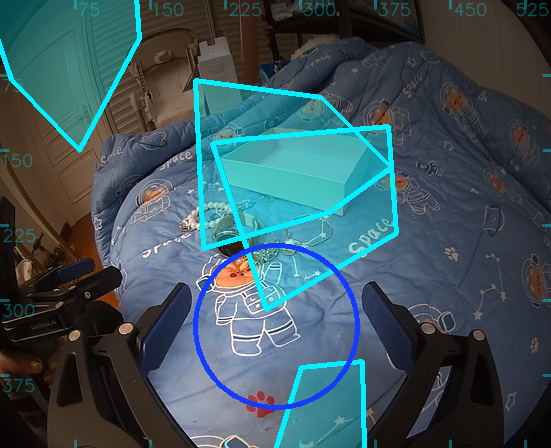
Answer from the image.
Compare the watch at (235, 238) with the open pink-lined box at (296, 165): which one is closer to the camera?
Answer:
the watch
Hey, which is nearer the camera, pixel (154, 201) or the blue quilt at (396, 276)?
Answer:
the blue quilt at (396, 276)
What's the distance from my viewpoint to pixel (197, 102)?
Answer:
43.9 inches
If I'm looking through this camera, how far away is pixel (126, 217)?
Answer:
12.6 inches
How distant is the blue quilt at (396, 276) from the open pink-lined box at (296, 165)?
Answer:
10.0 inches
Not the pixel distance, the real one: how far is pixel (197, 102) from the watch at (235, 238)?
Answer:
49.7 inches
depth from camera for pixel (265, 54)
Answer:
49.2 inches
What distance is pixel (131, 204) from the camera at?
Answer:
12.9 inches
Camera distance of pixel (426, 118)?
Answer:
12.6 inches
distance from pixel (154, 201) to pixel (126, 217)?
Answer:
2.8 inches
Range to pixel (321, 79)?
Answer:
15.9 inches
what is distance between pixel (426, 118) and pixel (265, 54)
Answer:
57.9 inches
